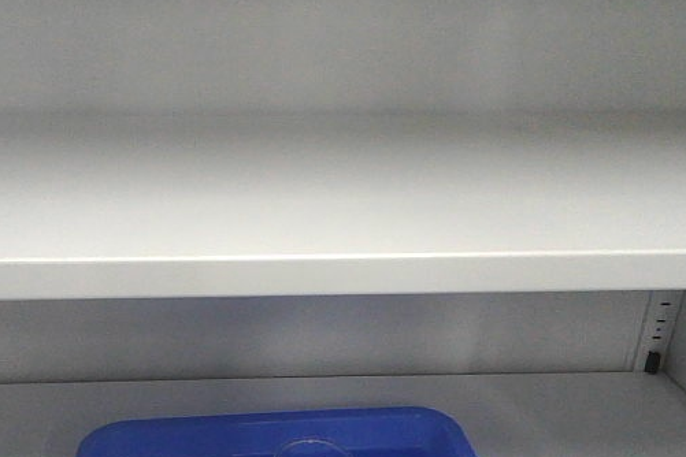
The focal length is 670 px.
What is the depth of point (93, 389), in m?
0.709
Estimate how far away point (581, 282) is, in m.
0.306
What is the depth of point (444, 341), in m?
0.730
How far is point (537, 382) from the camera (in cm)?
72.8
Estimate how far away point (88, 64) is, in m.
0.601
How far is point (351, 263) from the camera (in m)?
0.296
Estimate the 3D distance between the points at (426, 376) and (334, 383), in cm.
10.1
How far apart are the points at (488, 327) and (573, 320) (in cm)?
9.6
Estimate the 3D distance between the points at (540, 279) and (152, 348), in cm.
49.1
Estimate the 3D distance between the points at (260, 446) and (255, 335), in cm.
15.5
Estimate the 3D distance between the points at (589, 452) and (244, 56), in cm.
47.8
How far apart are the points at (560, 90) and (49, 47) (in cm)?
46.6
